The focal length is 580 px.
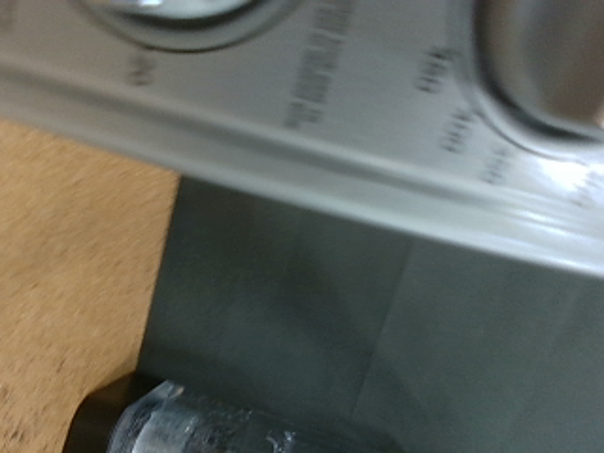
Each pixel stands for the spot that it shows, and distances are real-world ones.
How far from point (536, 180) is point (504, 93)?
1.5 centimetres

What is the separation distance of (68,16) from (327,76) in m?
0.04

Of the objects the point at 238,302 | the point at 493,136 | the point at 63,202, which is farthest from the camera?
the point at 238,302

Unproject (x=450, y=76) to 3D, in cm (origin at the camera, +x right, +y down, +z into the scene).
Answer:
(2.0, -2.1, 8.2)

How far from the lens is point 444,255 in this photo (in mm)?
440

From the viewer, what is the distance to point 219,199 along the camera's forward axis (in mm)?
465

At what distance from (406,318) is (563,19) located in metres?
0.41

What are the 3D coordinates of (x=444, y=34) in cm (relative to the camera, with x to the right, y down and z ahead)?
(1.9, -2.6, 8.1)

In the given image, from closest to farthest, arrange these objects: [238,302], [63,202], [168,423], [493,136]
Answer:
[493,136] < [63,202] < [168,423] < [238,302]

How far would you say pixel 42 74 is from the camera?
8.6 centimetres

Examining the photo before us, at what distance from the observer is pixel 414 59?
3.22 inches

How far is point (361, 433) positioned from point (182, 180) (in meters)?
0.27

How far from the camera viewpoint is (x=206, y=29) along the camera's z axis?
0.271ft

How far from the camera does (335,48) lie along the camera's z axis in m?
0.08

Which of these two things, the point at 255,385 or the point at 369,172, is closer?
the point at 369,172

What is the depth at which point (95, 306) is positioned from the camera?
384mm

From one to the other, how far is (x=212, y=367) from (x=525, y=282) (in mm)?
273

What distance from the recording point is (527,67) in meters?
0.08

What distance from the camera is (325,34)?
8.2 cm

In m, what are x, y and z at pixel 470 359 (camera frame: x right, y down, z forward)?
(0.128, 0.108, 0.463)

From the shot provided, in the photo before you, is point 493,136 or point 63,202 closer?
point 493,136

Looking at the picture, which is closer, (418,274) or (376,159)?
(376,159)

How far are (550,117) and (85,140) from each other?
0.07m
